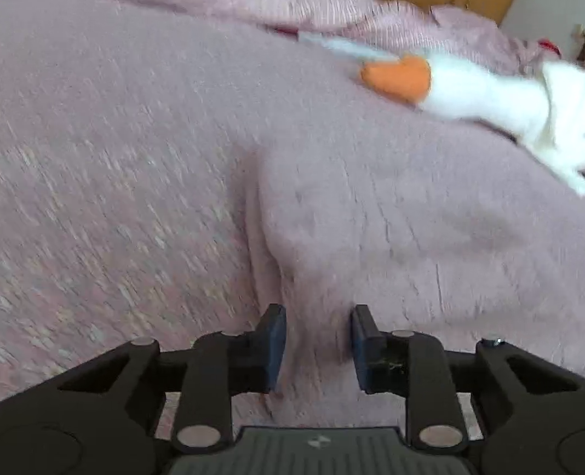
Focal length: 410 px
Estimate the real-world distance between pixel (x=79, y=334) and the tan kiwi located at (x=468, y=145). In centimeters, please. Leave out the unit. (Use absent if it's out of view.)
absent
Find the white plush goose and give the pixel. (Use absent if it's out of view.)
(x=514, y=106)
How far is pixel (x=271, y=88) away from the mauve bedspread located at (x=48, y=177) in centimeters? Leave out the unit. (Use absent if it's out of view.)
33.1
